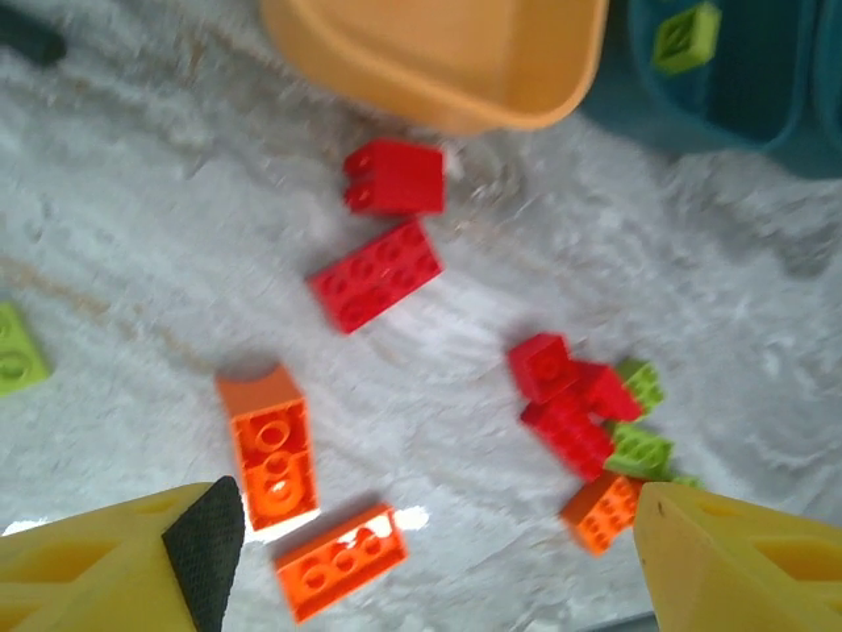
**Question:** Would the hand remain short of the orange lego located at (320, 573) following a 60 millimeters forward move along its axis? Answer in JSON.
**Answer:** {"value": true}

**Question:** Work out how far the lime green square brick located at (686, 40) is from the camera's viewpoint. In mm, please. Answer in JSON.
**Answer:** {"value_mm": 343}

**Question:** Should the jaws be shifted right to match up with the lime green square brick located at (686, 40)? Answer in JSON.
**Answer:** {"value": true}

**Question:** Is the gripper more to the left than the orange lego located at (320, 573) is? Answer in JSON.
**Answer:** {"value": false}

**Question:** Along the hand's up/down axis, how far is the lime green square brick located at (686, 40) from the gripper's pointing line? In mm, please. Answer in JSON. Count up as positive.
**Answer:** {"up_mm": 91}

